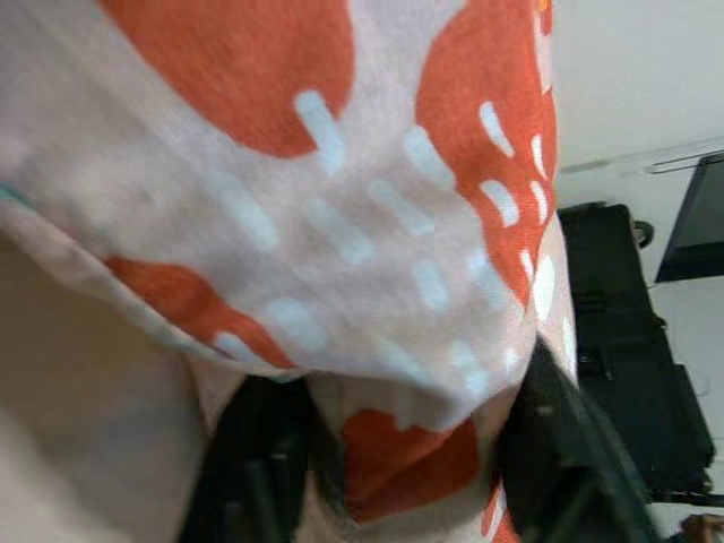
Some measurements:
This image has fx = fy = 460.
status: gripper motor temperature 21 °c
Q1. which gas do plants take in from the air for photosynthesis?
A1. plants take in carbon dioxide for photosynthesis.

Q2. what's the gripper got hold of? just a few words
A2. a patterned piece of fabric

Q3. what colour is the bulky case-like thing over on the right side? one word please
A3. black

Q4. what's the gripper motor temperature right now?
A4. the gripper motor is at 21 °c.

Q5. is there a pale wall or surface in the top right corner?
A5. yes, there's a pale surface in the top right corner.

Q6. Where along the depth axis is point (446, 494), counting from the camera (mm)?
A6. 74 mm

